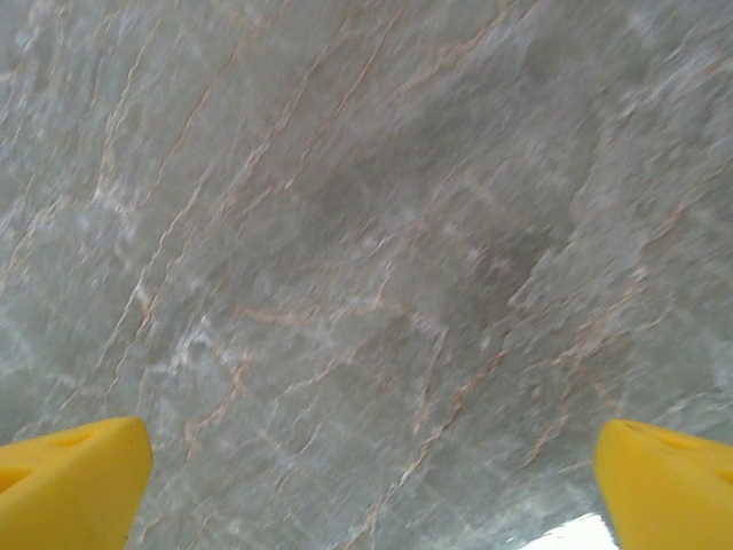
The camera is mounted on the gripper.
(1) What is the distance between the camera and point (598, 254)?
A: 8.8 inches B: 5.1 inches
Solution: B: 5.1 inches
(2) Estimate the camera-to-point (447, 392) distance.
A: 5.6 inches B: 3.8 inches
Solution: A: 5.6 inches
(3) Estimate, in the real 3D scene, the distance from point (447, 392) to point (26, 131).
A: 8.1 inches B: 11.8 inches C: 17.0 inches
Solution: A: 8.1 inches
